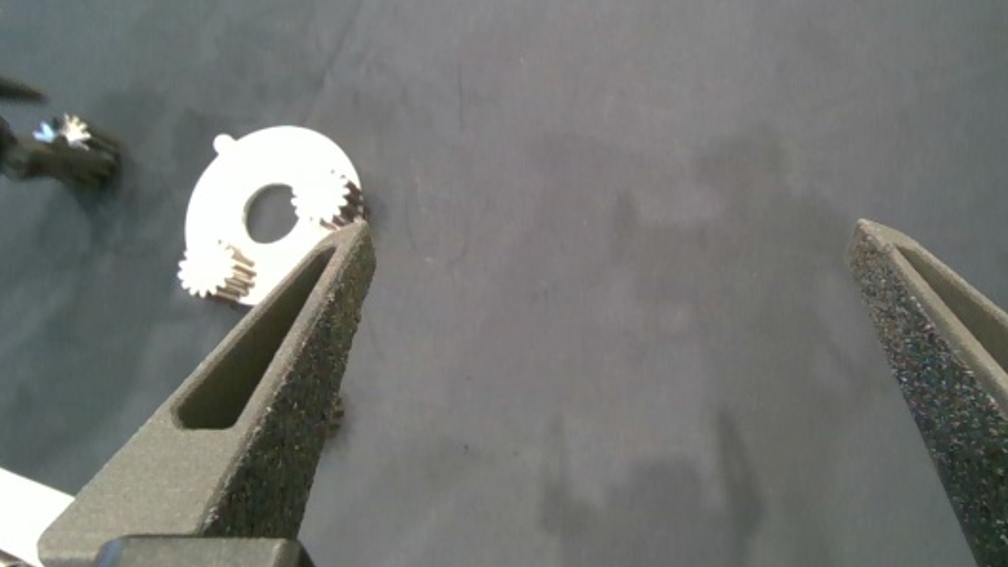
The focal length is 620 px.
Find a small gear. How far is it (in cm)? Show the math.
Pixel: (213, 267)
Edge pixels: (179, 272), (253, 272)
Apparent size = 253 - 179 = 74 px
Physical size ~ 4.9 cm
Distance = focal length * physical size / apparent size = 620 * 4.9 / 74 = 41.1 cm
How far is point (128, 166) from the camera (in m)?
0.499
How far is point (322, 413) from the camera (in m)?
0.099
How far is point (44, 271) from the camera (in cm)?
48.6
